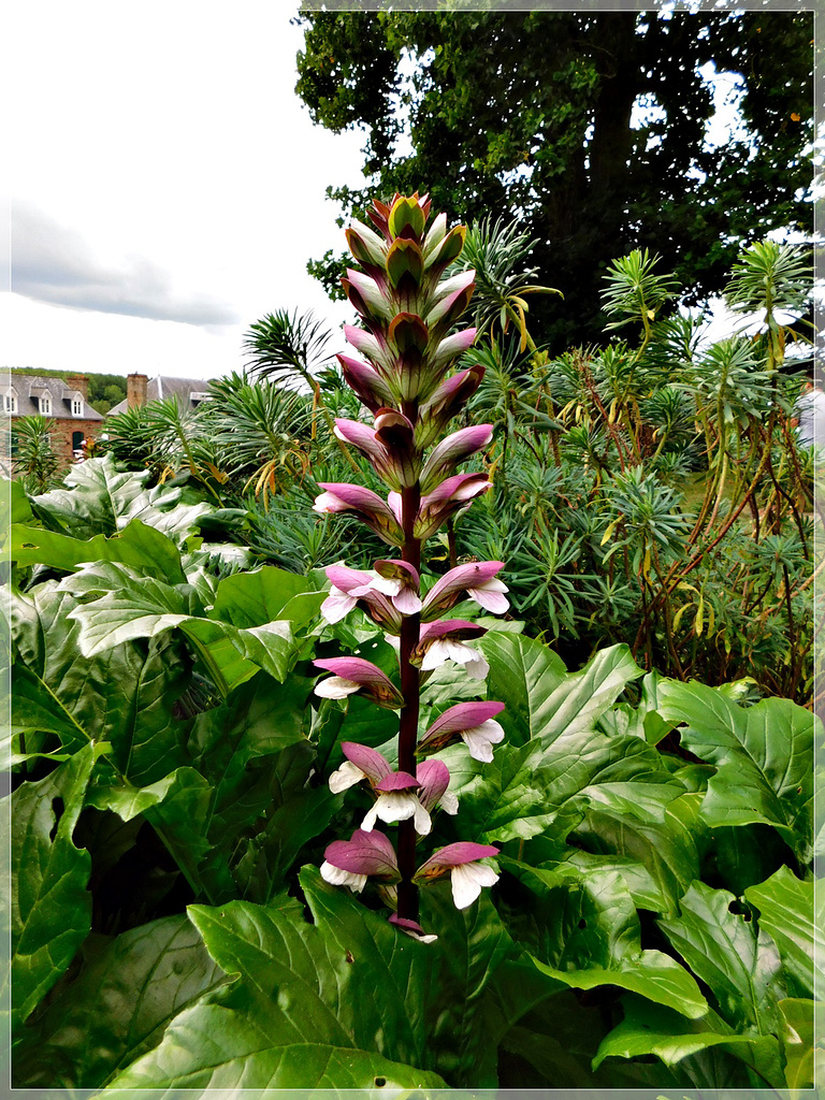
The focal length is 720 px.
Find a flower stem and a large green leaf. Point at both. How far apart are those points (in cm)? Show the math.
Flower stem: pixel (408, 711), depth ~ 50.7 cm
Large green leaf: pixel (48, 881), depth ~ 50.2 cm
Offset across the image ~ 27.5 cm
Depth offset = 50.7 - 50.2 = 0.5 cm
Straight-line distance = sqrt(offset across the image**2 + depth offset**2) = sqrt(27.5**2 + 0.5**2) = 27.5 cm
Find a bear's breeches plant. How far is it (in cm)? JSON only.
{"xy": [407, 522], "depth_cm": 50.8}
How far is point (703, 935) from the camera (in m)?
0.560
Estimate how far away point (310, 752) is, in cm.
65.8
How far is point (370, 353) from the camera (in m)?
0.514
